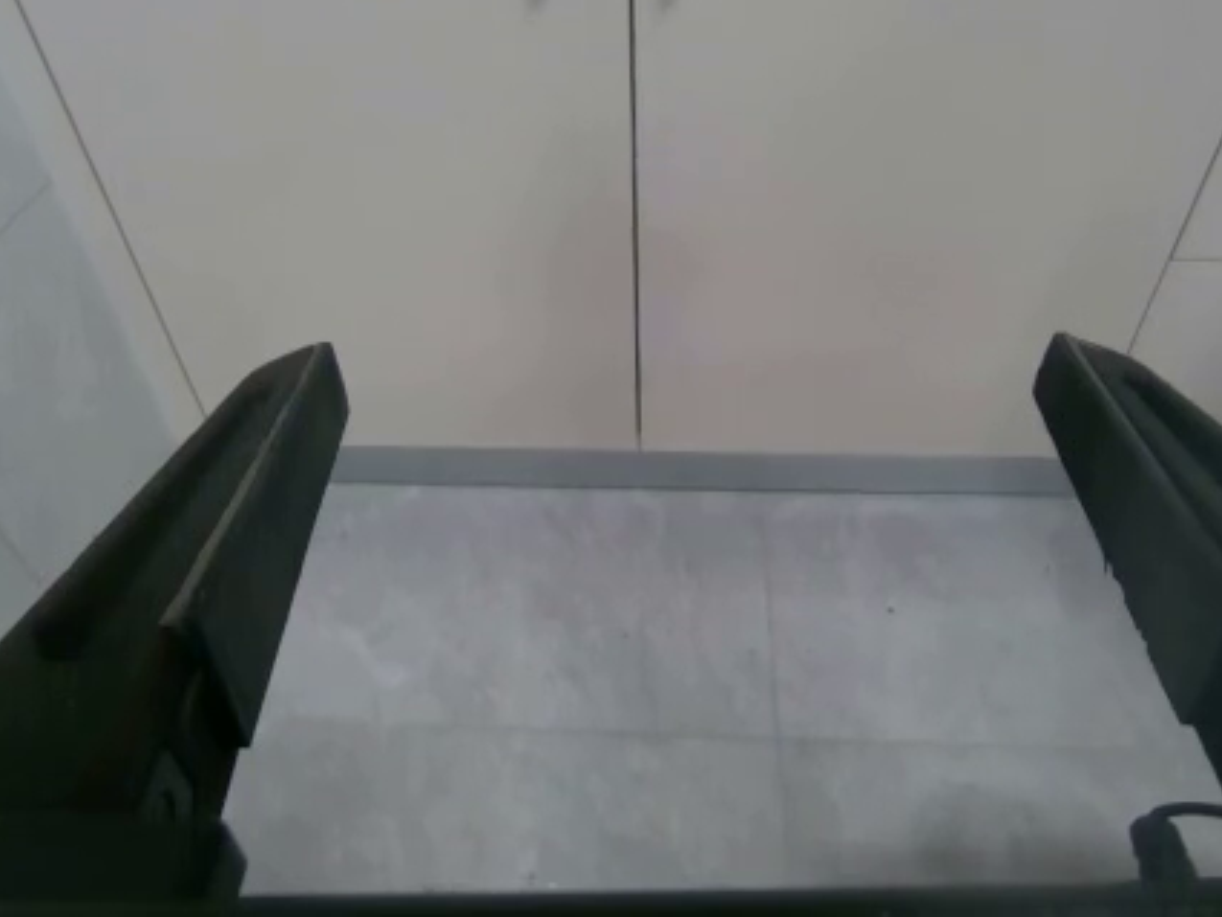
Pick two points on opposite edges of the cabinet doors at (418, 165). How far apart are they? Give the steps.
Physical size ≈ 40.4 cm
Opposite edges: (99, 165), (631, 165)
Apparent size = 631 - 99 = 532 px
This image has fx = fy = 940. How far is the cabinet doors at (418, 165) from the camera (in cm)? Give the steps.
Depth = focal length · physical size / apparent size = 940 · 40.4 / 532 = 71.4 cm
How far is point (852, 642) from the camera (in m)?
0.900
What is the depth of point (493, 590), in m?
0.948
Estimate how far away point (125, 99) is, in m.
0.668
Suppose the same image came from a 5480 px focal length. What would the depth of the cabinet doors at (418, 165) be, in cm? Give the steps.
Depth = focal length · physical size / apparent size = 5480 · 40.4 / 532 = 416.2 cm
